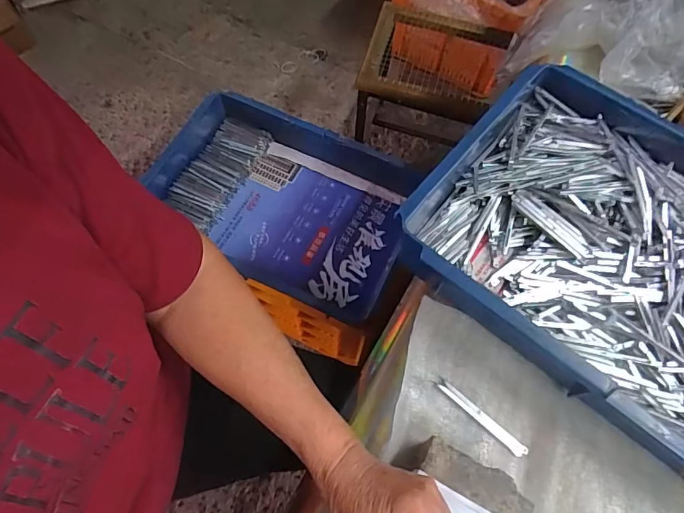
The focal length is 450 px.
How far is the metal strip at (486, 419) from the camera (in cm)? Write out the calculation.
Endpoints: (436, 381), (525, 455)
Actual span ≈ 10.5 cm
Span in pixels = √((525 - 436)² + (455 - 381)²) = 116 px
Depth = focal length · actual span / span in pixels = 450 · 10.5 / 116 = 40.7 cm
